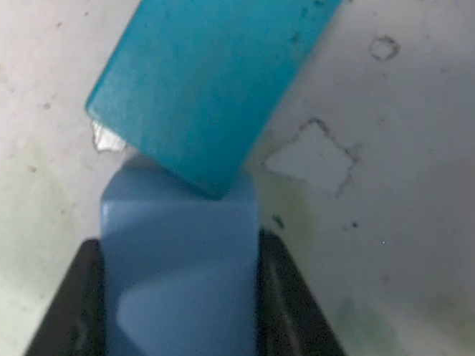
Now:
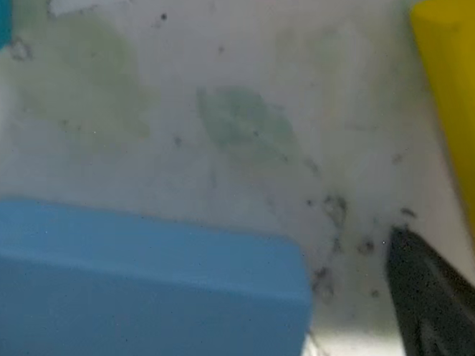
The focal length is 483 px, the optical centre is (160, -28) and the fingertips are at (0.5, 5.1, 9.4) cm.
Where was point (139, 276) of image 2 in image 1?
out of view
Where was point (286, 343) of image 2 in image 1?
out of view
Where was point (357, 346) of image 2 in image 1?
out of view
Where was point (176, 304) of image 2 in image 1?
out of view
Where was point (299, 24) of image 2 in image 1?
[462, 299]
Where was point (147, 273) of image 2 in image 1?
out of view
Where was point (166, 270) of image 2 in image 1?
out of view
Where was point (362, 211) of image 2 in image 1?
out of view
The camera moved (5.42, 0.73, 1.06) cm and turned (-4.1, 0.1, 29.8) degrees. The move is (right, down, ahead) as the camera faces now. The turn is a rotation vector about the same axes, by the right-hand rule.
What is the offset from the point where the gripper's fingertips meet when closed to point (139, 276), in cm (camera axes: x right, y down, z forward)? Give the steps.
Match in image 1: out of view, so can't triangulate
Estimated depth ≈ 8.1 cm
Right of the camera ≈ -0.4 cm
Down from the camera ≈ 4.8 cm
Offset = (right, down, depth) - fingertips = (-0.4, 4.8, 8.1) - (0.5, 5.1, 9.4) = (-0.9, -0.3, -1.3) cm
Would closing now pinch that exact spot? yes
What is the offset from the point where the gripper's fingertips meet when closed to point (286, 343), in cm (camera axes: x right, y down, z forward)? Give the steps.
Match in image 1: out of view, so can't triangulate
Estimated depth ≈ 8.2 cm
Right of the camera ≈ 2.1 cm
Down from the camera ≈ 5.9 cm
Offset = (right, down, depth) - fingertips = (2.1, 5.9, 8.2) - (0.5, 5.1, 9.4) = (1.6, 0.8, -1.2) cm
Would closing now pinch that exact spot? yes
